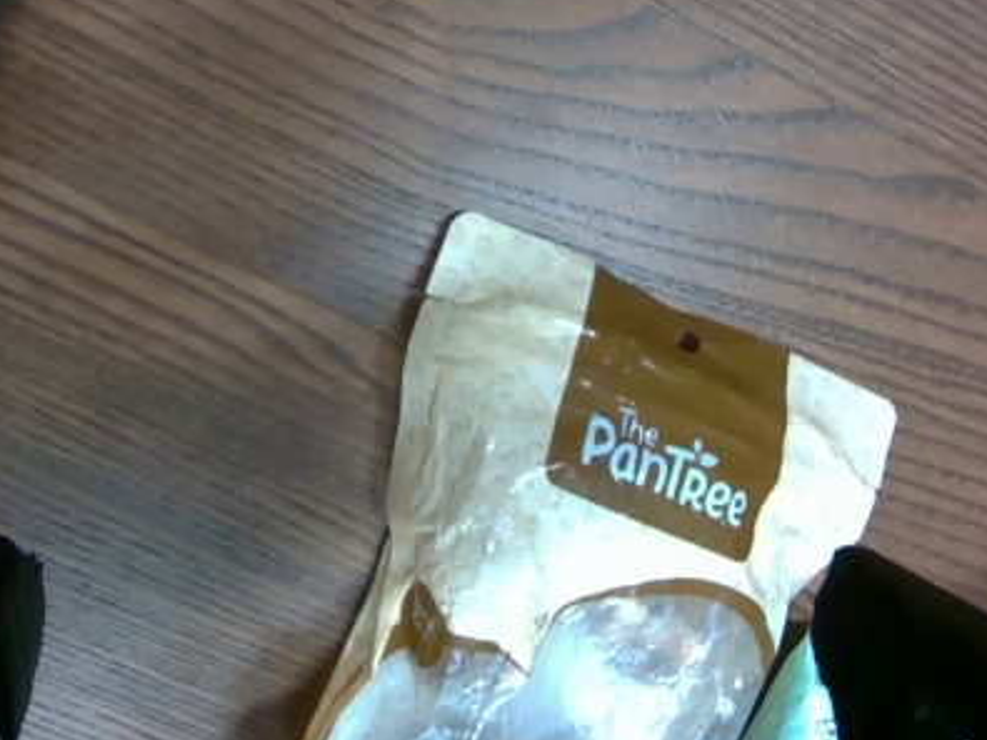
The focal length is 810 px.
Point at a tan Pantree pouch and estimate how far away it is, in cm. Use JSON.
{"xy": [640, 458], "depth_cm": 21.4}
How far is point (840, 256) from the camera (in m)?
0.248
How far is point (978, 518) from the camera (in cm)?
26.1
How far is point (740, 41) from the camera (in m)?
0.240
